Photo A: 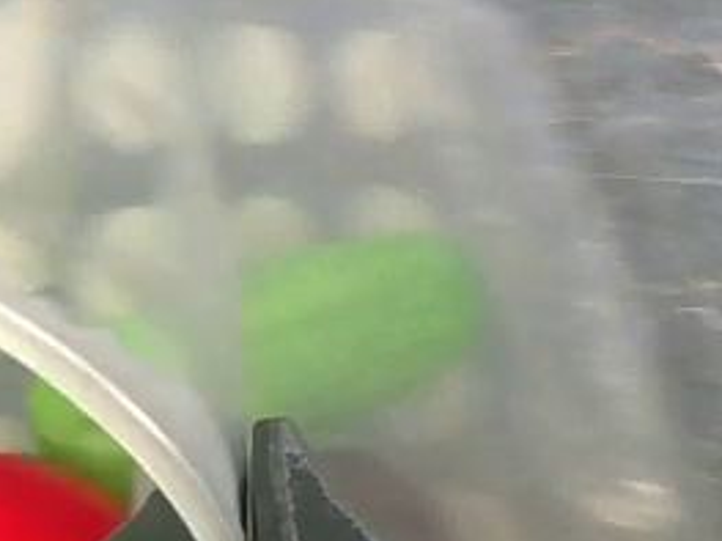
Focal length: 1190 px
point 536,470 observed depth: 12.7 inches
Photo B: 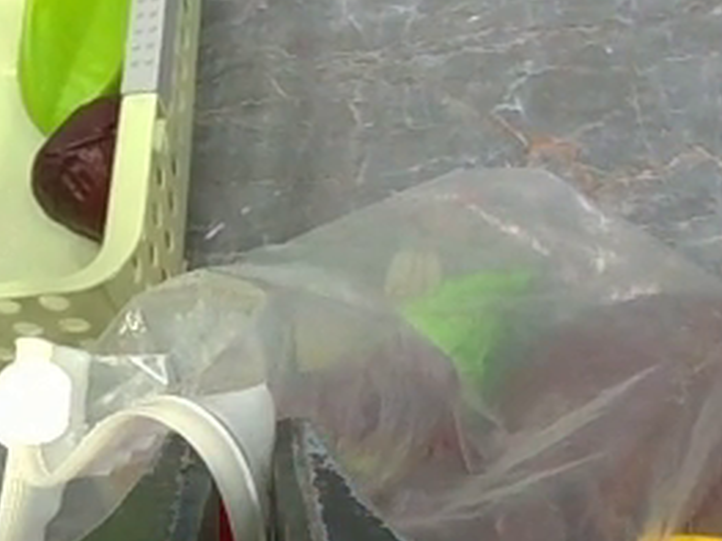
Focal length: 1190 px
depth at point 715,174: 15.5 inches
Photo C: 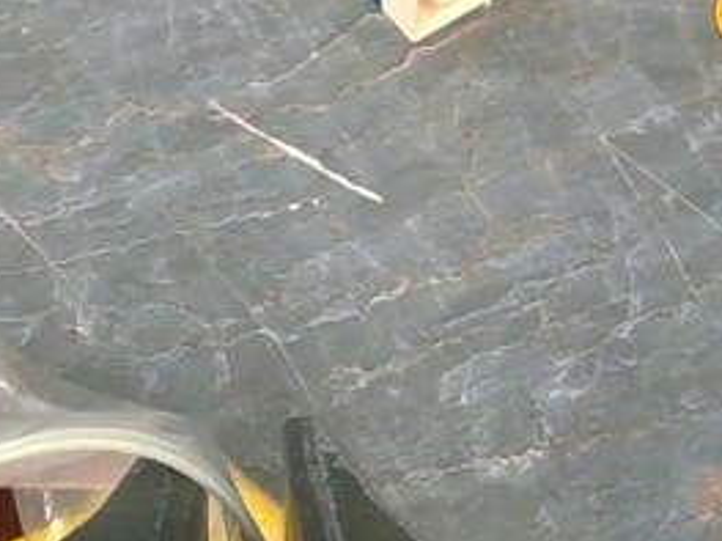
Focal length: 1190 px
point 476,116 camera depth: 15.7 inches
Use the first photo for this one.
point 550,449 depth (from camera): 12.8 inches
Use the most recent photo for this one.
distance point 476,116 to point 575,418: 4.3 inches
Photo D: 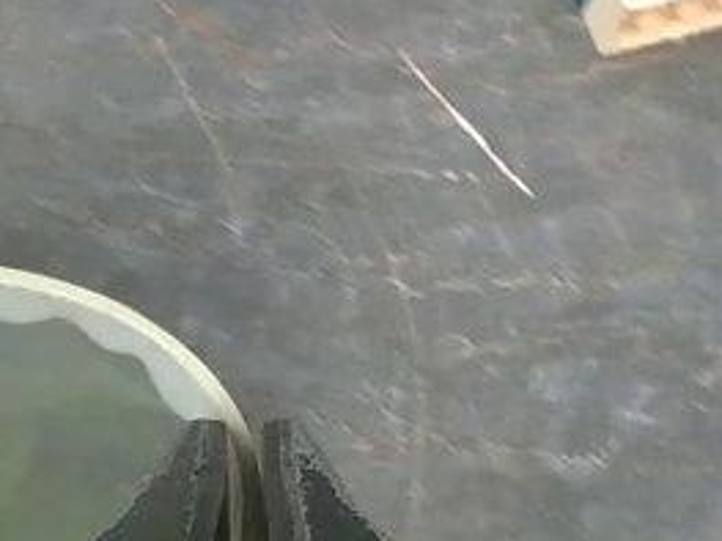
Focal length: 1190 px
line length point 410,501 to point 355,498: 0.7 inches
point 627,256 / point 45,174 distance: 7.9 inches
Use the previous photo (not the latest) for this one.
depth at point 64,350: 14.1 inches
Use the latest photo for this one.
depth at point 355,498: 14.8 inches
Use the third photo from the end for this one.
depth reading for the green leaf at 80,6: 16.4 inches
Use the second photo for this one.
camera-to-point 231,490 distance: 4.9 inches
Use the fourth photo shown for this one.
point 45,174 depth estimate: 15.9 inches
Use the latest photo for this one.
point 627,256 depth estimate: 16.3 inches
